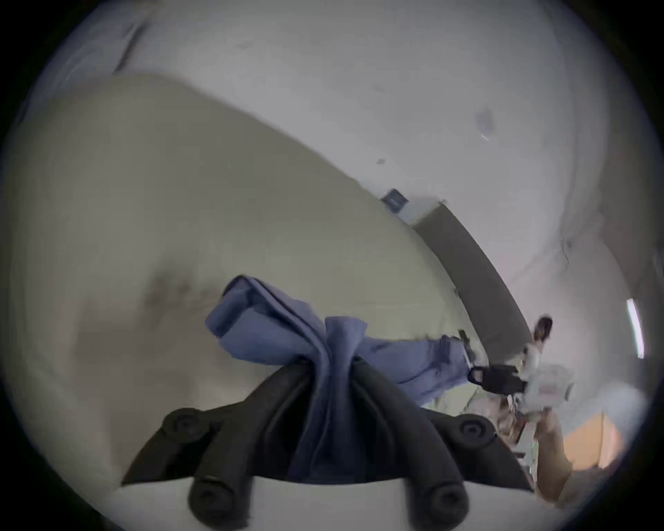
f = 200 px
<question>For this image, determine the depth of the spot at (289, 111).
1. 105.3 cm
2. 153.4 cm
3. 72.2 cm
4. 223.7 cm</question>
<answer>3. 72.2 cm</answer>
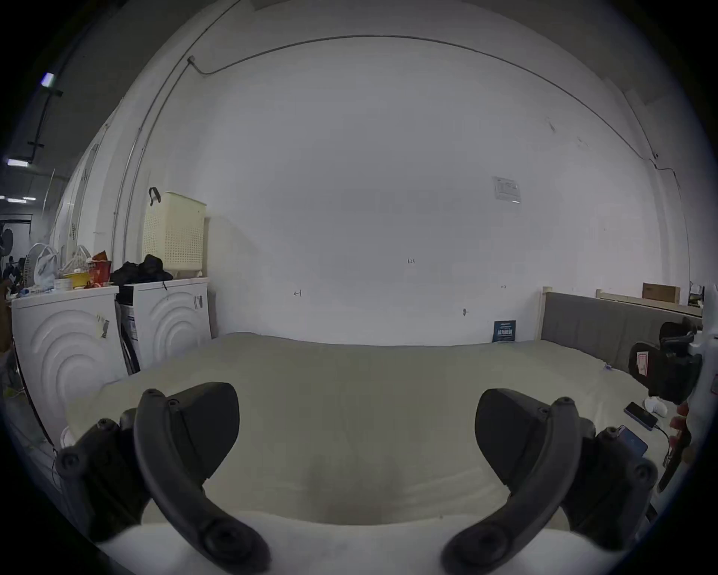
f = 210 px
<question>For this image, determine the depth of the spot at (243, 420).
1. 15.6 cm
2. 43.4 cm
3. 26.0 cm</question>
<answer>2. 43.4 cm</answer>
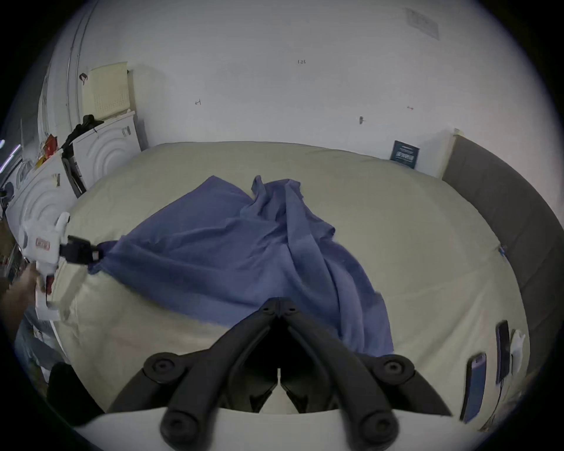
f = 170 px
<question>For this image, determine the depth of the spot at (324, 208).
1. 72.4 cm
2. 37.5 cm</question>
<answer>2. 37.5 cm</answer>
